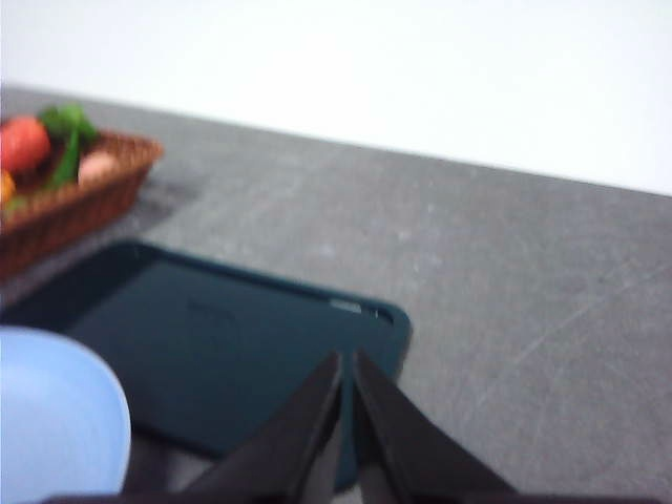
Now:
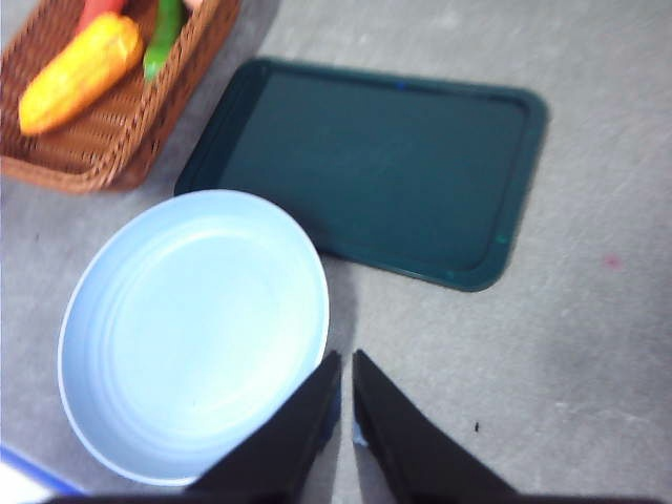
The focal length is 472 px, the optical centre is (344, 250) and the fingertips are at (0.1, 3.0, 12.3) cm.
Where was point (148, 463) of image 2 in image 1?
out of view
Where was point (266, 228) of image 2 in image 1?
[81, 382]
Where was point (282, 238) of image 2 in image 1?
[93, 396]
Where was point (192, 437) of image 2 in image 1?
out of view
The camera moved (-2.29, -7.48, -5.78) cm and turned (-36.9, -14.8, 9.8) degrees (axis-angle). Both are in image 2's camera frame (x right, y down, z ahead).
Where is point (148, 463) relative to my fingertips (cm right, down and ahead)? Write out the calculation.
Same point in image 1: out of view, so can't triangulate
Estimated depth ≈ 28.5 cm
Right of the camera = (x − centre x) × depth ÷ focal length = (148 − 344) × 28.5 ÷ 472 = -11.8 cm
Down from the camera = (y − centre y) × depth ÷ focal length = (463 − 250) × 28.5 ÷ 472 = 12.9 cm
Offset = (right, down, depth) − fingertips = (-11.8, 12.9, 28.5) − (0.1, 3.0, 12.3) = (-11.9, 9.9, 16.2) cm
Would closing now pinch that exact spot? no
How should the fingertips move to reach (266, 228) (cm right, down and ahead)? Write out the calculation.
Same point in image 1: (81, 382)
Lens distortion: small
Without the rotation = (81, 382) rotated by (36.9, 14.8, -9.8) degrees = (222, 99)
Parallax in y = 99 − 228 = -129 px
Pixels from centre = 99 − 250 = -151 px
Depth = (focal length × move down − pixels from centre × move ahead) ÷ parallax = (472 × (-7.48) − (-151) × (-5.78)) ÷ (-129) = (-3530.56 − 872.78) ÷ (-129) = -4403.34 ÷ (-129) = 34.1 cm
Right of the camera = (x − centre x) × depth ÷ focal length = (266 − 344) × 34.1 ÷ 472 = -5.6 cm
Down from the camera = (y − centre y) × depth ÷ focal length = (228 − 250) × 34.1 ÷ 472 = -1.6 cm
Offset = (right, down, depth) − fingertips = (-5.6, -1.6, 34.1) − (0.1, 3.0, 12.3) = (-5.7, -4.6, 21.8) cm
Would closing now pinch that exact spot? no
